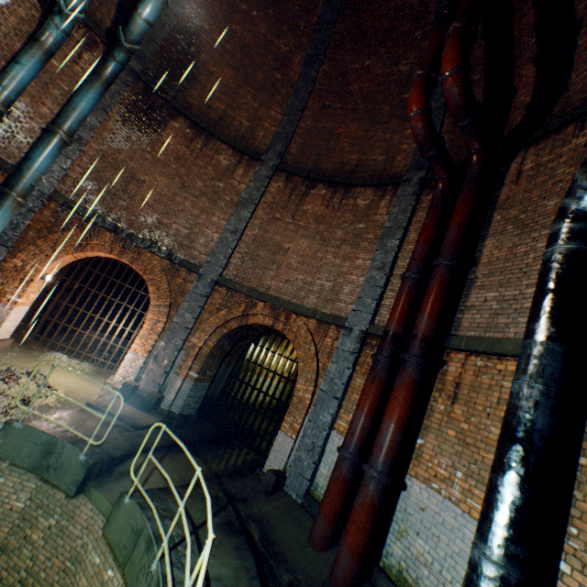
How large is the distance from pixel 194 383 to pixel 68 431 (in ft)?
11.9

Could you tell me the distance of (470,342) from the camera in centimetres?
543

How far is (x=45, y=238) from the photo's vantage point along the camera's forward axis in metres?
8.64

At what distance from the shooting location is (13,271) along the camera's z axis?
27.2 feet

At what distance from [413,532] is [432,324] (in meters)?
3.52

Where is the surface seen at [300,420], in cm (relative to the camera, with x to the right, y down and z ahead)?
(18, 329, 761)

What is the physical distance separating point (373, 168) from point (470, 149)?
389 cm

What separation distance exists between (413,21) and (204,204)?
30.5 feet

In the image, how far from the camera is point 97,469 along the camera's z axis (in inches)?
230

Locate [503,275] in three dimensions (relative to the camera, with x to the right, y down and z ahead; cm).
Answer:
(401, -34, 559)

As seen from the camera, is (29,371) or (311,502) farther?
(29,371)

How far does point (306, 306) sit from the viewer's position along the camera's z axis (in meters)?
9.19

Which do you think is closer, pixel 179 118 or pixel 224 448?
pixel 224 448

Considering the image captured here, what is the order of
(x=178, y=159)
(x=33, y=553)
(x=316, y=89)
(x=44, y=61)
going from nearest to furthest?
1. (x=33, y=553)
2. (x=44, y=61)
3. (x=178, y=159)
4. (x=316, y=89)

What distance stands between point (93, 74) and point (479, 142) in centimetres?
1085

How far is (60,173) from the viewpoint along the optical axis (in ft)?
28.6

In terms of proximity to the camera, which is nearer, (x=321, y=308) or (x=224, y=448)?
(x=321, y=308)

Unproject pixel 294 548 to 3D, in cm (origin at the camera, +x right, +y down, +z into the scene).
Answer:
(3, 469, 541)

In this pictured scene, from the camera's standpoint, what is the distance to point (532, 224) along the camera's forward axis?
5.58 m

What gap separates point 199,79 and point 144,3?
3.26m

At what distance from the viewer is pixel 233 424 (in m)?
12.3

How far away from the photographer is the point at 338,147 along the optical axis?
11.1 metres

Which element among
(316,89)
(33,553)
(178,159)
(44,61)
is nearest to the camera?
(33,553)
